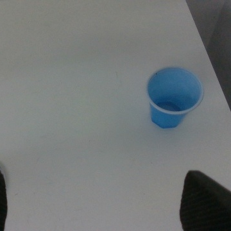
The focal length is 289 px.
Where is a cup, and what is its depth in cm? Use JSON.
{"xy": [174, 96], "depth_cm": 42.6}
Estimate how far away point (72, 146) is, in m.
0.436
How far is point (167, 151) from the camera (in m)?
0.414
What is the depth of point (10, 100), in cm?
48.9
